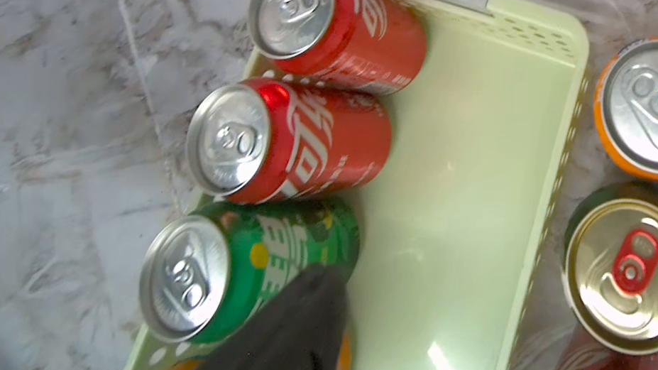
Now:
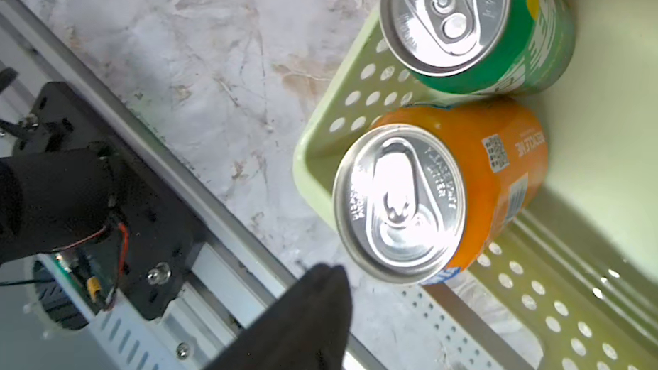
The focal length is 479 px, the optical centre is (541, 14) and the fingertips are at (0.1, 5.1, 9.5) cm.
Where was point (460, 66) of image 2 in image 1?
[199, 326]
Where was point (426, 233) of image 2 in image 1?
out of view
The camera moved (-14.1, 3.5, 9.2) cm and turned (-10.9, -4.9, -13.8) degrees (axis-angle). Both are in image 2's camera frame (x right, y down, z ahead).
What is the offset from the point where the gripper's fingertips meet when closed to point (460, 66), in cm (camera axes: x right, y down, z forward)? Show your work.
In image 1: (199, 326)
Lens distortion: small
With the camera's turn undone = (199, 326) rotated by (10.9, 4.9, 13.8) degrees = (236, 126)
Parallax in x = 236 - 460 = -224 px
Pixels from centre = 236 - 541 = -305 px
Depth = (focal length * move right - pixels from centre * move ahead) / parallax = (479 * (-14.1) - (-305) * 9.2) / (-224) = (-6753.9 - (-2806)) / (-224) = -3947.9 / (-224) = 17.6 cm
Right of the camera = (x - centre x) * depth / focal length = (460 - 541) * 17.6 / 479 = -3.0 cm
Down from the camera = (y - centre y) * depth / focal length = (66 - 14) * 17.6 / 479 = 1.9 cm
Offset = (right, down, depth) - fingertips = (-3.0, 1.9, 17.6) - (0.1, 5.1, 9.5) = (-3.1, -3.2, 8.1) cm
Between the fingers? no
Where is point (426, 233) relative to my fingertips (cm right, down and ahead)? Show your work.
In image 1: out of view, so can't triangulate
Estimated depth: about 17.2 cm
Right of the camera: about -4.1 cm
Down from the camera: about 7.3 cm
Offset = (right, down, depth) - fingertips = (-4.1, 7.3, 17.2) - (0.1, 5.1, 9.5) = (-4.2, 2.2, 7.7) cm
Between the fingers? no
